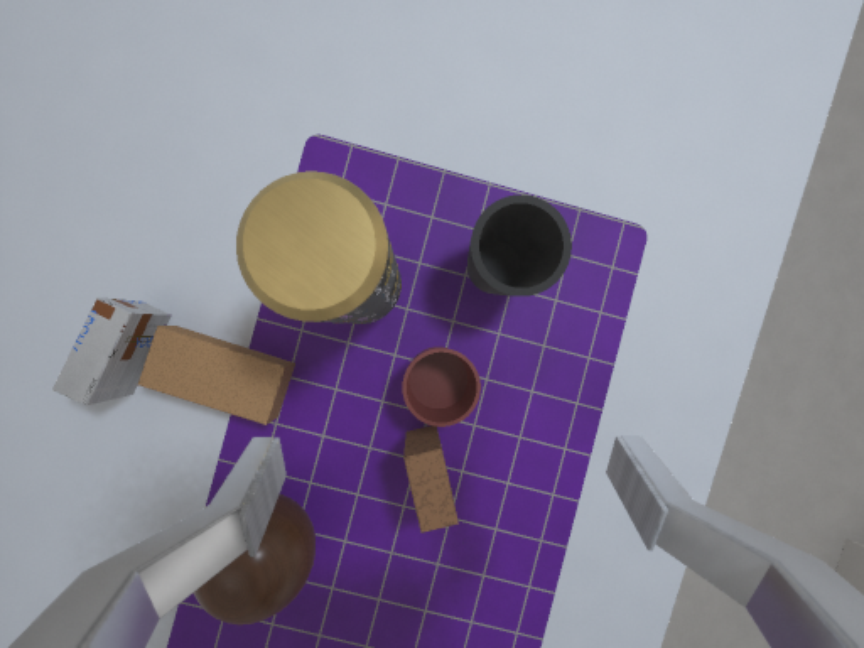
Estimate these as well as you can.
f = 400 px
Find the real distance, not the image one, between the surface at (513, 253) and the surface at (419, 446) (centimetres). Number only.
14

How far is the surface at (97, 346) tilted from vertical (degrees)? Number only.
90

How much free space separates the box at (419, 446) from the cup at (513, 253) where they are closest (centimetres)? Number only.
9

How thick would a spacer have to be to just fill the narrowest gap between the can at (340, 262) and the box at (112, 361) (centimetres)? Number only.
10

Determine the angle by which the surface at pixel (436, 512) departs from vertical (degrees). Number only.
90

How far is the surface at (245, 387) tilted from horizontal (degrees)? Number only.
0

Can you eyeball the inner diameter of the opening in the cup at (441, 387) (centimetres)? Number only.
4

